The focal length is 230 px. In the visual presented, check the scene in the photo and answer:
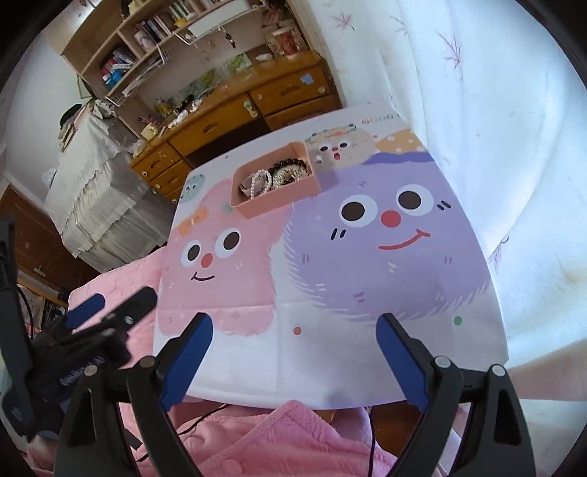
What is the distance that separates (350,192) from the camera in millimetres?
387

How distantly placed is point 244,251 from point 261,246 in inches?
1.42

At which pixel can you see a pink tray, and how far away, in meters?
(281,200), 0.419 meters

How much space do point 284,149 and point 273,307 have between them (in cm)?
33.0

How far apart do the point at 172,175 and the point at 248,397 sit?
4.106 ft

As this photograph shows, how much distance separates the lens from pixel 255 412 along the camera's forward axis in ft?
0.949

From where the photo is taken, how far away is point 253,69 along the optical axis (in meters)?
0.903

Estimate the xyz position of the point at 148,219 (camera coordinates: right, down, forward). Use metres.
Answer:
(-0.968, -0.219, 1.253)

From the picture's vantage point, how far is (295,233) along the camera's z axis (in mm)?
392

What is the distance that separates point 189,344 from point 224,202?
473 millimetres

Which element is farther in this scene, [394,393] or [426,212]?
[426,212]

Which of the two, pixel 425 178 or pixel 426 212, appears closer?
pixel 426 212

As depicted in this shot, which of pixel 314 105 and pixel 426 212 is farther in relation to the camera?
pixel 314 105

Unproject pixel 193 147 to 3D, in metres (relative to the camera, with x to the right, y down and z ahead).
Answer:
(-0.527, -0.545, 0.989)

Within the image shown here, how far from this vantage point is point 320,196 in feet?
1.338

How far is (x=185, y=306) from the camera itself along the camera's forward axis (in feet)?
1.386

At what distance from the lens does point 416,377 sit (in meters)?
0.068

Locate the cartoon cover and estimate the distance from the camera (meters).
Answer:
[330, 367], 0.275 meters

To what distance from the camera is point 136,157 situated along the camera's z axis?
3.231 ft
